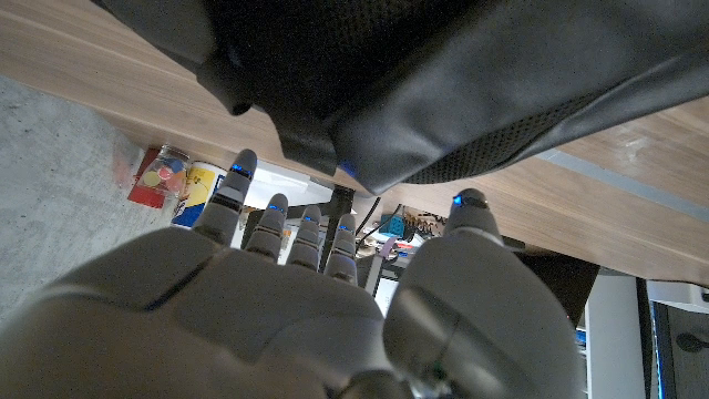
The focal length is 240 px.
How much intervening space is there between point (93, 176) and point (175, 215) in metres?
0.174

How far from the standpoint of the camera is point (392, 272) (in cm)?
212.1

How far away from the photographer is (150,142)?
0.619 meters

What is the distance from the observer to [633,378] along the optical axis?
1472mm

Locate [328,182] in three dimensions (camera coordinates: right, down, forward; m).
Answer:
(-0.043, -0.043, 0.500)

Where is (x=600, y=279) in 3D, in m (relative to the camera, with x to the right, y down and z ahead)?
(1.593, 0.437, 1.556)

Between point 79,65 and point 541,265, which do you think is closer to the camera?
point 79,65

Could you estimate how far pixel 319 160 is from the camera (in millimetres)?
132

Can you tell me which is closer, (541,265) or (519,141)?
(519,141)

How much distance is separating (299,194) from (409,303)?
54.1 cm

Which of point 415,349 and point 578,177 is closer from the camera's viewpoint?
point 415,349

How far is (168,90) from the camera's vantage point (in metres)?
0.293

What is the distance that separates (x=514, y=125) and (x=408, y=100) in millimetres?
59

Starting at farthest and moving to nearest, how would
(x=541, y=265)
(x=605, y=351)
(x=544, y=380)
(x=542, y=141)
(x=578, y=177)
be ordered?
(x=605, y=351) → (x=541, y=265) → (x=578, y=177) → (x=542, y=141) → (x=544, y=380)

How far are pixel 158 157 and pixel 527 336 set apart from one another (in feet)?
2.530

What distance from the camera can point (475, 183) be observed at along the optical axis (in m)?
0.343

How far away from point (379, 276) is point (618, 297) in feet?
6.523

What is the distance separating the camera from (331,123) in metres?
0.131

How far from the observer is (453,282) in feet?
0.200

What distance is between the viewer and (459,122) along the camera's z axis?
0.386 feet

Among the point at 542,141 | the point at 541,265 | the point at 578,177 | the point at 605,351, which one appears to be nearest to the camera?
the point at 542,141

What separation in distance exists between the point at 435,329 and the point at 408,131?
0.090 m

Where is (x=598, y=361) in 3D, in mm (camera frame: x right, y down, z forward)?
(1449, 841, 1428)
